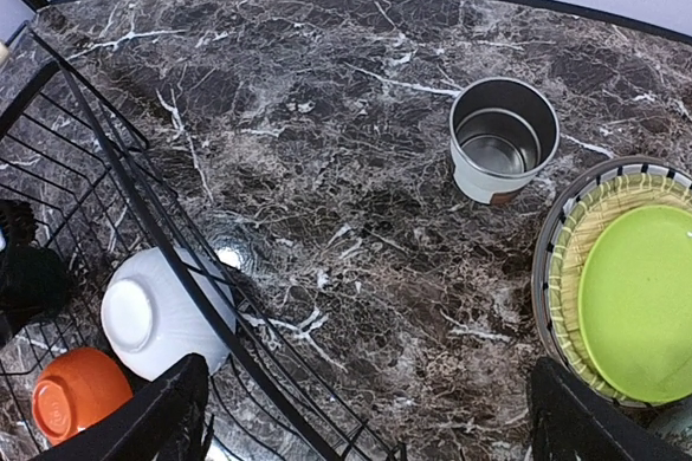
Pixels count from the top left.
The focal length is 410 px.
[INFO] claw tip to the lime-green plate near (658, 290) distance: 0.269 m
[INFO] remaining TCP advance to the bowl near (83, 387): 0.088 m
[INFO] L/R of the small white cup near (154, 324) w.r.t. gripper: left
